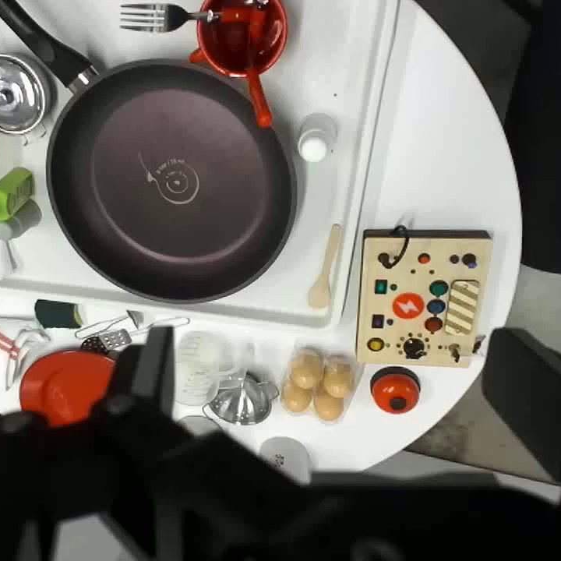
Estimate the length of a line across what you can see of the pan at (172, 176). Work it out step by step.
Physical size ≈ 27.5 cm
Edges: (86, 260), (158, 60)
Apparent size = √((158 − 86)² + (260 − 60)²) = 213 px
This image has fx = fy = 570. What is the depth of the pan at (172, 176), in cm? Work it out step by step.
Depth = focal length × physical size ÷ apparent size = 570 × 27.5 ÷ 213 = 73.6 cm
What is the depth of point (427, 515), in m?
0.089
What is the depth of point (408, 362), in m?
0.787
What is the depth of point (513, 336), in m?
0.151
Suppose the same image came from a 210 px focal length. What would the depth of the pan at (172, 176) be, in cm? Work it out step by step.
Depth = focal length × physical size ÷ apparent size = 210 × 27.5 ÷ 213 = 27.1 cm
